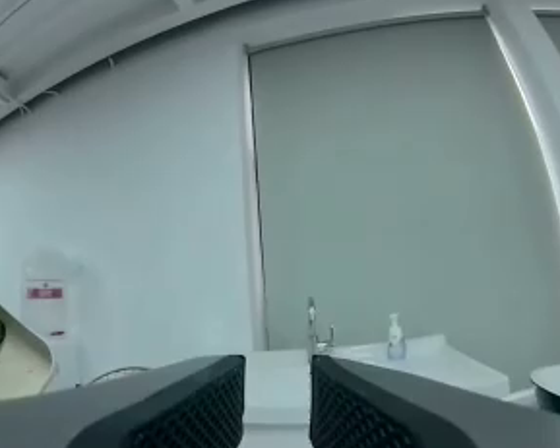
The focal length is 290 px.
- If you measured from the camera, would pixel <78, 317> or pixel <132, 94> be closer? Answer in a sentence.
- Looking at pixel <78, 317> and pixel <132, 94>, what sits nearer the lens is pixel <78, 317>.
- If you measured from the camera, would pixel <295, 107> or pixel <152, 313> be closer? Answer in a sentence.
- Looking at pixel <295, 107> and pixel <152, 313>, what sits nearer the lens is pixel <152, 313>.
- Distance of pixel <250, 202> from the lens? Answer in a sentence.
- From the lens, pixel <250, 202> is about 1.40 m away.
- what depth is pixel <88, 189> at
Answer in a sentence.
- The distance from the camera to pixel <88, 189> is 1.61 m.
